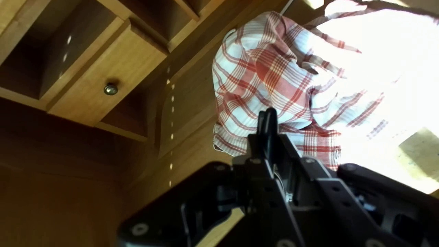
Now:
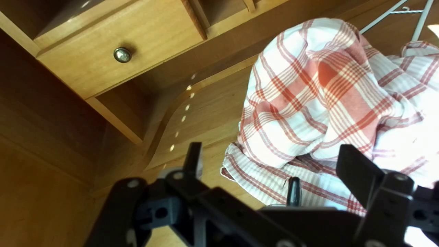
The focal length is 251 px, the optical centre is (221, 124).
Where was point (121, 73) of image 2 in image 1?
[113, 100]
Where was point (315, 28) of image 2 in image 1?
[245, 36]
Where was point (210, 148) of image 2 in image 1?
[201, 129]
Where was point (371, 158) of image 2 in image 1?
[310, 116]
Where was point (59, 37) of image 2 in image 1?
[57, 91]
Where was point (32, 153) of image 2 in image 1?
[71, 177]
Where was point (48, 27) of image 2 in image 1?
[45, 86]
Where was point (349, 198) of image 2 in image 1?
[304, 144]
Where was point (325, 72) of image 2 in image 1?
[261, 70]
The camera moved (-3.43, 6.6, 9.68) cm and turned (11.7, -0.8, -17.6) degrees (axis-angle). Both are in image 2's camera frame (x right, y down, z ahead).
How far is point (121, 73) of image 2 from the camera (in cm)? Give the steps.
Match in image 1: (113, 100)
Lens distortion: small
Corrected for the turn = (113, 100) rotated by (-11.7, 0.8, 17.6) degrees = (123, 120)
Parallax in y = 120 - 73 = 47 px
Pixels from centre = 120 - 124 = -4 px
Depth = (focal length * move down - pixels from centre * move ahead) / parallax = (251 * 6.6 - (-4) * 9.68) / 47 = (1656.6 - (-38.72)) / 47 = 1695.32 / 47 = 36.1 cm
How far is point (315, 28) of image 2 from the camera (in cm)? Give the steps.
Match in image 1: (245, 36)
Lens distortion: small
Corrected for the turn = (245, 36) rotated by (-11.7, 0.8, 17.6) degrees = (264, 101)
Parallax in y = 101 - 28 = 73 px
Pixels from centre = 101 - 124 = -23 px
Depth = (focal length * move down - pixels from centre * move ahead) / parallax = (251 * 6.6 - (-23) * 9.68) / 73 = (1656.6 - (-222.64)) / 73 = 1879.24 / 73 = 25.7 cm
